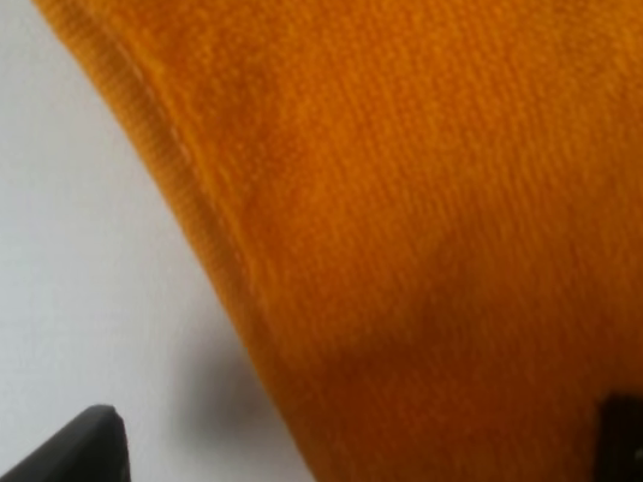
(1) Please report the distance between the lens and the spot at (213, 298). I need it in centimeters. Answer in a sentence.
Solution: The depth of the spot at (213, 298) is 13 cm.
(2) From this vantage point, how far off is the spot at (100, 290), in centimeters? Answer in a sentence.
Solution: The depth of the spot at (100, 290) is 13 cm.
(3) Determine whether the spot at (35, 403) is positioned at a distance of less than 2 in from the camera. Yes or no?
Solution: No
